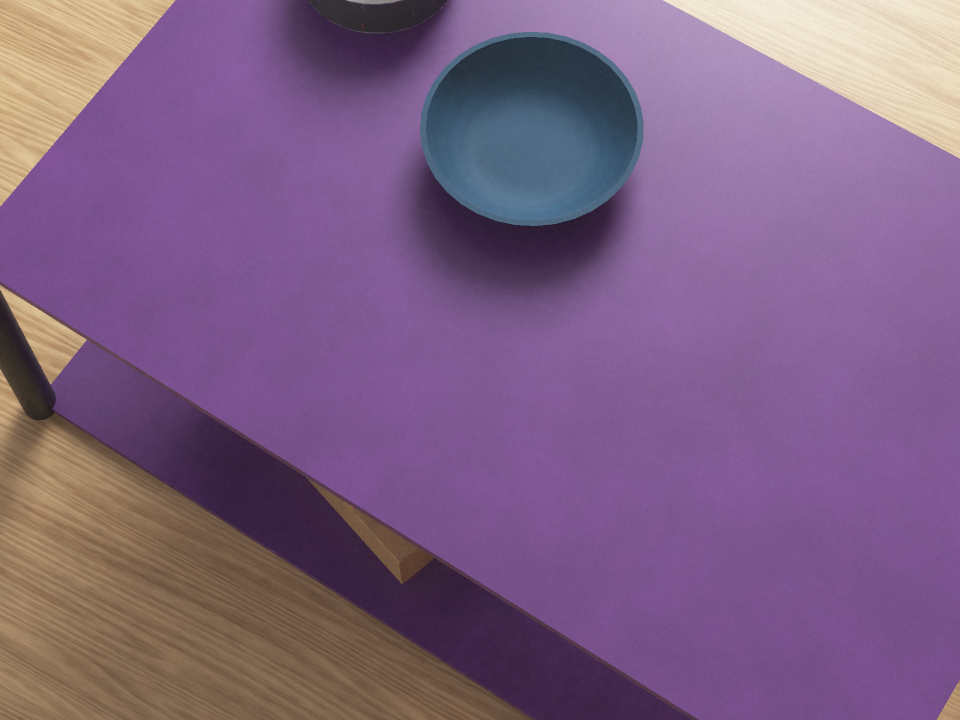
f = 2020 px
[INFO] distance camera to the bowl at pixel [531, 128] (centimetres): 101.0
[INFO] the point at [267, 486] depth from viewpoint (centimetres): 113.3
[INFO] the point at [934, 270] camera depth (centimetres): 97.9
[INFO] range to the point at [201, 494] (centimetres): 113.2
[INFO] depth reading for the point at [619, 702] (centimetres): 108.1
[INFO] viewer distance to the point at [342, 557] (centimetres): 111.6
